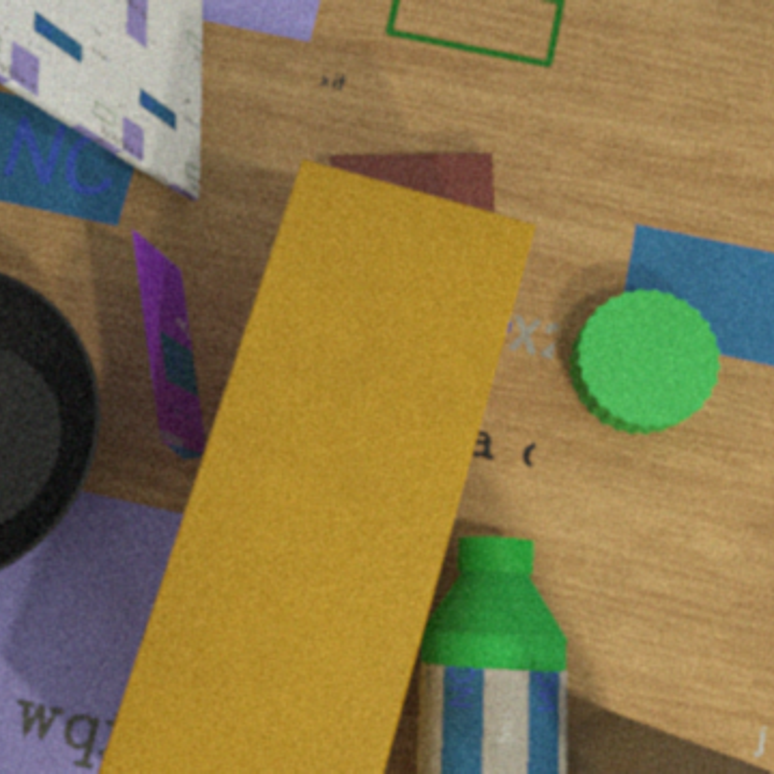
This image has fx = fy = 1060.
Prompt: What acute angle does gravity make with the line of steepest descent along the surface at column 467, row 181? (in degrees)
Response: 90 degrees

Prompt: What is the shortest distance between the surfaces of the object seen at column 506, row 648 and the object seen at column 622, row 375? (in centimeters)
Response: 6.4 cm

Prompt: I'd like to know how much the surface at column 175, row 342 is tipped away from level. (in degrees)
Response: 79 degrees

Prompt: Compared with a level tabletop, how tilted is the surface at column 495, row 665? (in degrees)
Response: 6 degrees

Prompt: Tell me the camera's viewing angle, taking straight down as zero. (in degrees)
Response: 12 degrees

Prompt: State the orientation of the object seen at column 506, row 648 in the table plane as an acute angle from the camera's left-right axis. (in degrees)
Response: 88 degrees

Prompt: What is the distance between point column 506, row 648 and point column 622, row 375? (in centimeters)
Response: 12.9 cm

